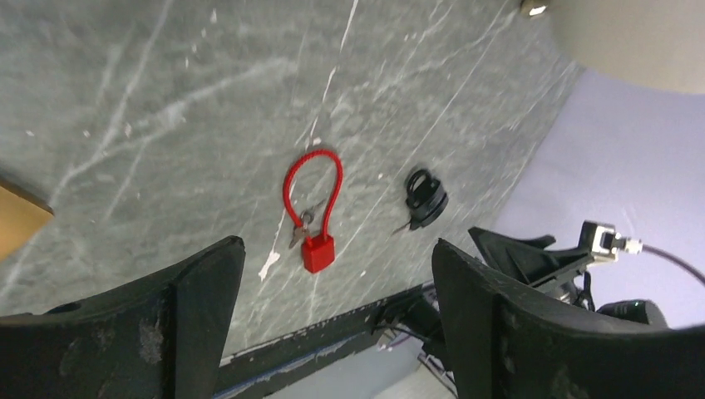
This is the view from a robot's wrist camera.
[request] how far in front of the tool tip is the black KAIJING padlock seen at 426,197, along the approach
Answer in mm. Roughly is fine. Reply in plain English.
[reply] The gripper's remaining advance to be level with the black KAIJING padlock seen at 426,197 is 215 millimeters.
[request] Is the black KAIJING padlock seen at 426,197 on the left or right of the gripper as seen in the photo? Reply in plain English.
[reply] Relative to my fingers, the black KAIJING padlock seen at 426,197 is on my right.
